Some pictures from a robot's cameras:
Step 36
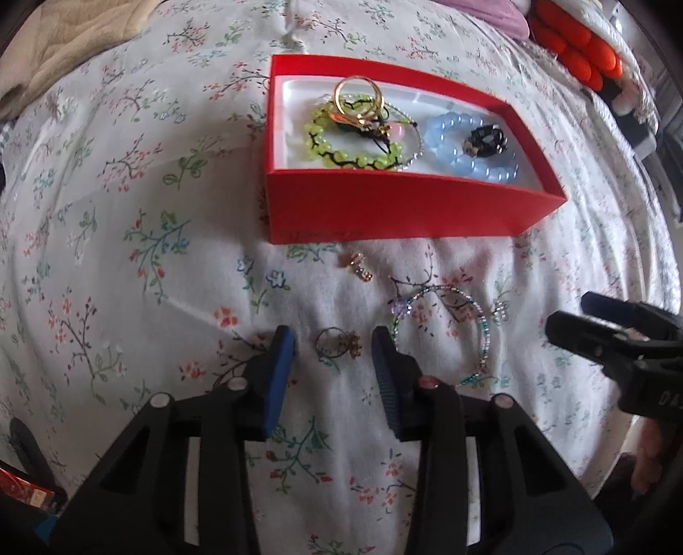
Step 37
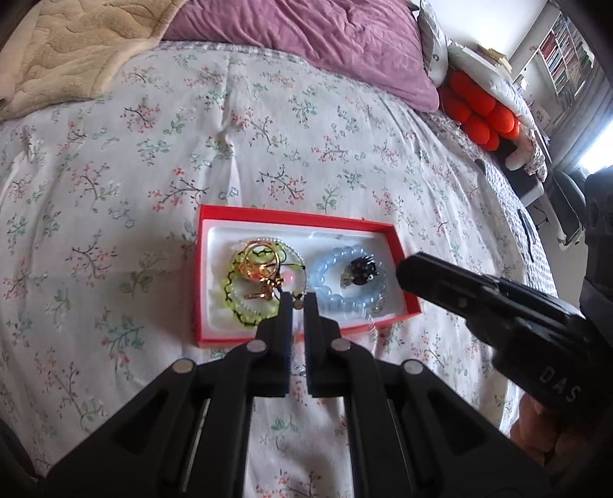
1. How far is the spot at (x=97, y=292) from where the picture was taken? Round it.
5 in
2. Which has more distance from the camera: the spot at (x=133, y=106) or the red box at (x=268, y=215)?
the spot at (x=133, y=106)
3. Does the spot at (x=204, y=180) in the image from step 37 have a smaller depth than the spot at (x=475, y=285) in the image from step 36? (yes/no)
no
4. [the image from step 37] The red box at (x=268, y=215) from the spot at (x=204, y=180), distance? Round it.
4 in
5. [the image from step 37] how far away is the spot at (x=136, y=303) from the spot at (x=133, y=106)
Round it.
10 in
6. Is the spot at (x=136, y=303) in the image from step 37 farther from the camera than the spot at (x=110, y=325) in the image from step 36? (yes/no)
yes
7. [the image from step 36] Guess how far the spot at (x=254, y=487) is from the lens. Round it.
3 in
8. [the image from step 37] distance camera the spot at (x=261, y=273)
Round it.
6 in
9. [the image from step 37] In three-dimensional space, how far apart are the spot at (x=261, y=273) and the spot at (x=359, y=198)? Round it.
7 in
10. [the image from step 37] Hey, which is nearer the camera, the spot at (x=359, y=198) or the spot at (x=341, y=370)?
the spot at (x=341, y=370)
